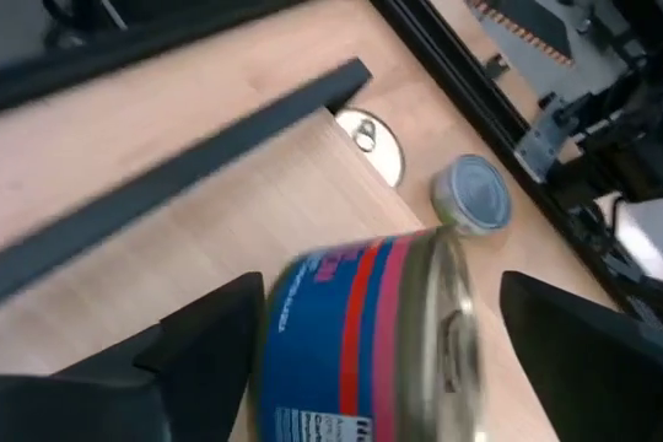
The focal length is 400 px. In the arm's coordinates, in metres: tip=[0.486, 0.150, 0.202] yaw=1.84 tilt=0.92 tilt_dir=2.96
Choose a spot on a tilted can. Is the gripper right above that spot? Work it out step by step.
Tilted can: at (367, 338)
Spot straight below the gripper: (377, 294)
Error right in the picture: about -0.015 m
Error up in the picture: about -0.016 m
Picture right, in the arm's axes = (cos(yaw), sin(yaw)) = (cos(1.84), sin(1.84)) = (-0.266, 0.964)
Picture up, in the arm's axes = (-sin(yaw), cos(yaw)) = (-0.964, -0.266)
Move = error right * picture right + error up * picture up = -0.015 * (-0.266, 0.964) + (-0.016) * (-0.964, -0.266) = (0.019, -0.010) m
Goal = tip + move = (0.486, 0.150) + (0.019, -0.010) = (0.505, 0.140) m
Distance to move = sqrt(0.019^2 + (-0.010)^2) = 0.021 m
Lined up (within 0.02 m)? 0.021 >= 0.02, so no
